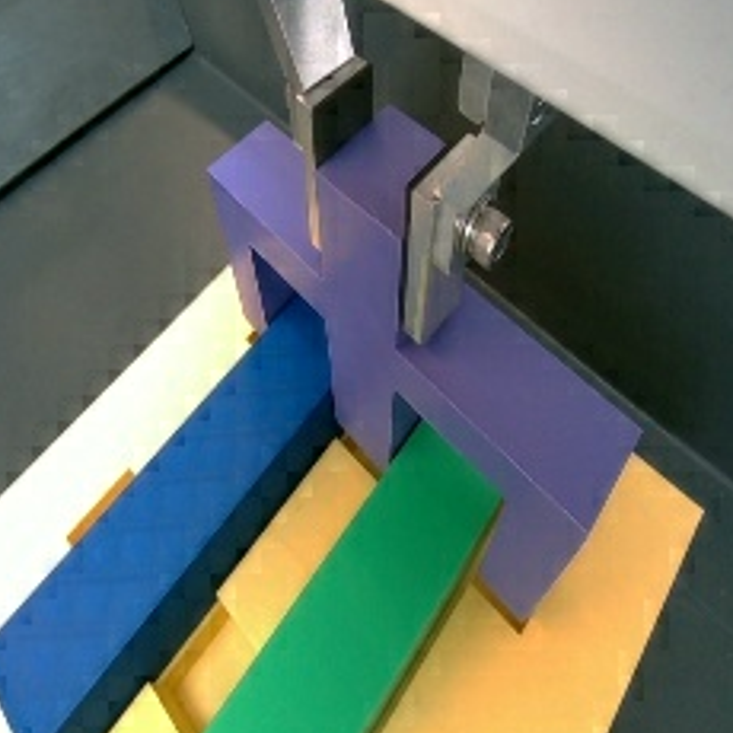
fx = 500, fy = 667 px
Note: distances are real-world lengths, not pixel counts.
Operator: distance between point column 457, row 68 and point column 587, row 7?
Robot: 22.8cm.
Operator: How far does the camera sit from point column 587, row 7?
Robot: 6.5cm.
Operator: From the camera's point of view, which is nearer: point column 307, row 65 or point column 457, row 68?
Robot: Point column 307, row 65.
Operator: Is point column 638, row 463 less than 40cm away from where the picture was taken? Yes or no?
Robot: Yes.
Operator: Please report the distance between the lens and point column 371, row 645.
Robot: 16.3cm.
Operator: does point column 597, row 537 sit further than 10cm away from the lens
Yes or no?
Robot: Yes.
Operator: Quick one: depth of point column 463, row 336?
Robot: 15.0cm.
